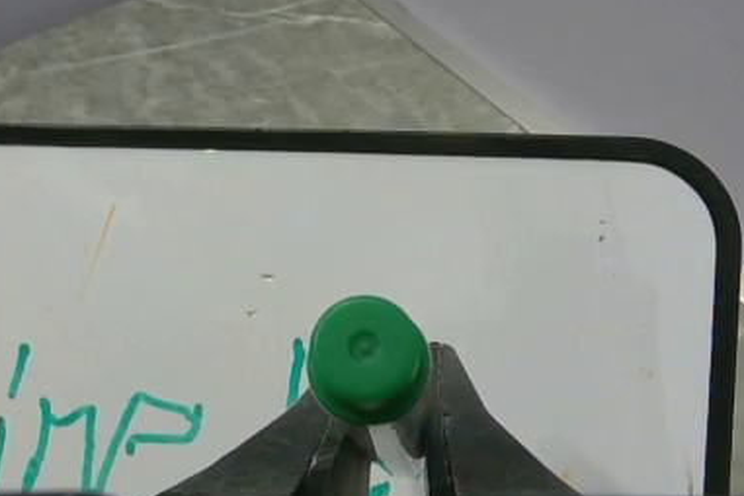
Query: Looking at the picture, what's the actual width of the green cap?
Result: 0.015m or so.
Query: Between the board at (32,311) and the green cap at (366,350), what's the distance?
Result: Approximately 0.152m.
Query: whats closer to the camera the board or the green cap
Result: The green cap is in front.
